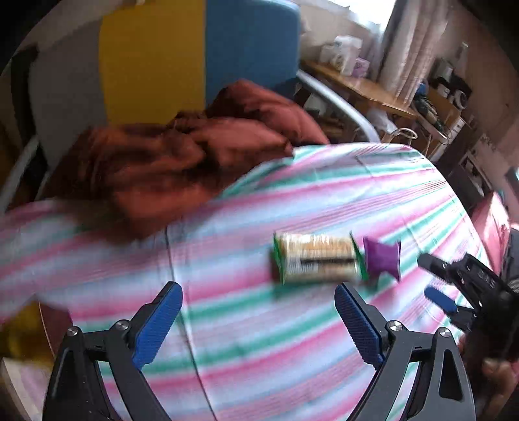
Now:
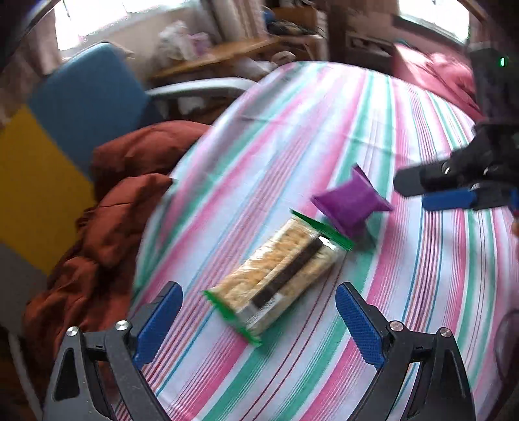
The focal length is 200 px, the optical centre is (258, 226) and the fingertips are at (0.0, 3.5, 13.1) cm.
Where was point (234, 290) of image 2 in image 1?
[293, 243]
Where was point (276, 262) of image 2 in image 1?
[326, 250]
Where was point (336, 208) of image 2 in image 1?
[373, 252]
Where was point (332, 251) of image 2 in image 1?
[355, 271]
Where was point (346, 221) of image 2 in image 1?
[373, 262]
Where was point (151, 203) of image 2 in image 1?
[270, 156]
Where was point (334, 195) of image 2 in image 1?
[377, 245]
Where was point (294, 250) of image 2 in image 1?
[338, 251]
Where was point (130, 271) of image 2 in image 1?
[226, 181]
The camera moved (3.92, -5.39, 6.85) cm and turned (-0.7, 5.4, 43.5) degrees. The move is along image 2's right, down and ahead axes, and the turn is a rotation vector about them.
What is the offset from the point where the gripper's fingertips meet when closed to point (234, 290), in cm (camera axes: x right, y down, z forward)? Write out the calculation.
Match in image 1: (293, 243)
Lens distortion: small
Without the rotation = (293, 243) rotated by (0.7, -5.4, -43.5) degrees = (277, 219)
Shift in y = 219 − 290 = -71 px
Pixels from centre = 219 − 226 = -7 px
Depth = (focal length × move down − pixels from centre × move ahead) ÷ shift = (200 × (-5.39) − (-7) × 6.85) ÷ (-71) = (-1078 − (-47.95)) ÷ (-71) = -1030.05 ÷ (-71) = 14.5 cm
Right of the camera ≈ -1.9 cm
Down from the camera ≈ 4.9 cm
Offset = (right, down, depth) − fingertips = (-1.9, 4.9, 14.5) − (0.0, 3.5, 13.1) = (-1.9, 1.4, 1.4) cm
Between the fingers? maybe
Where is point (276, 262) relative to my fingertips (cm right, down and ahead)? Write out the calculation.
Match in image 1: (326, 250)
Lens distortion: small
Without the rotation = (326, 250) rotated by (0.7, -5.4, -43.5) degrees = (304, 202)
Shift in y = 202 − 262 = -60 px
Pixels from centre = 202 − 226 = -24 px
Depth = (focal length × move down − pixels from centre × move ahead) ÷ shift = (200 × (-5.39) − (-24) × 6.85) ÷ (-60) = (-1078 − (-164.4)) ÷ (-60) = -913.6 ÷ (-60) = 15.2 cm
Right of the camera = (x − centre x) × depth ÷ focal length = (276 − 258) × 15.2 ÷ 200 = 1.4 cm
Down from the camera = (y − centre y) × depth ÷ focal length = (262 − 226) × 15.2 ÷ 200 = 2.7 cm
Offset = (right, down, depth) − fingertips = (1.4, 2.7, 15.2) − (0.0, 3.5, 13.1) = (1.4, -0.8, 2.1) cm
Between the fingers? no
